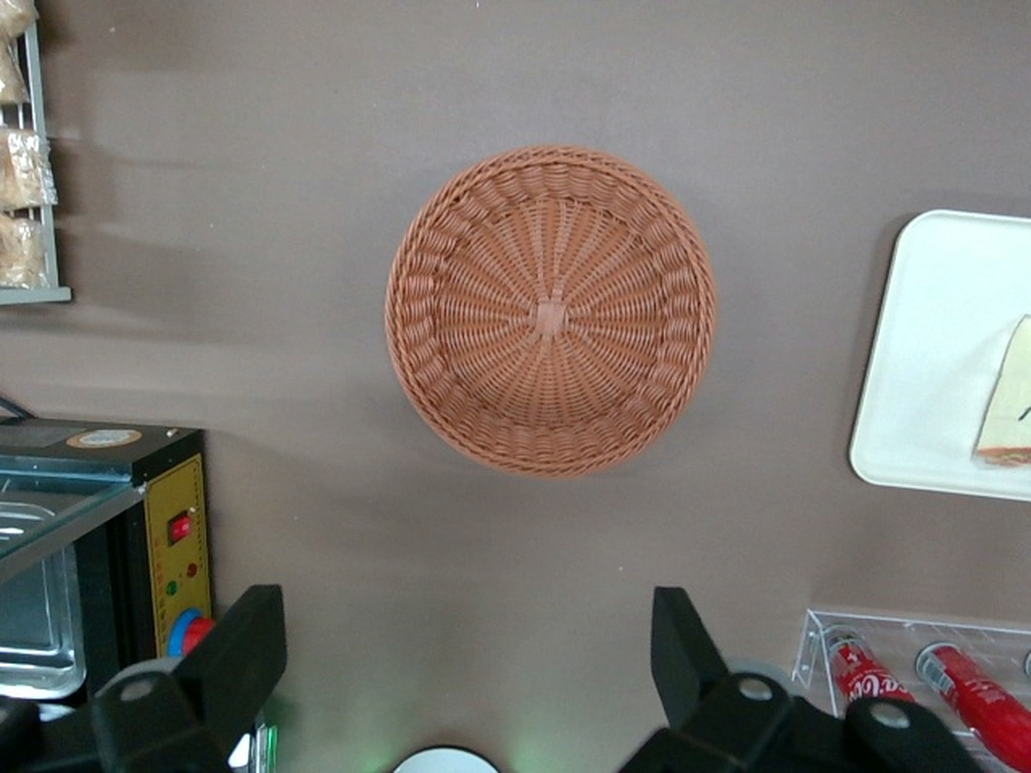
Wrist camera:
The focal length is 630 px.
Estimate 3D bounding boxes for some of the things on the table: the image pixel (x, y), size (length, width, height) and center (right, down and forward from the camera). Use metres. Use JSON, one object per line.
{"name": "round wicker basket", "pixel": [551, 308], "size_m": [0.284, 0.283, 0.055], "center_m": [0.032, -0.066, 0.585]}

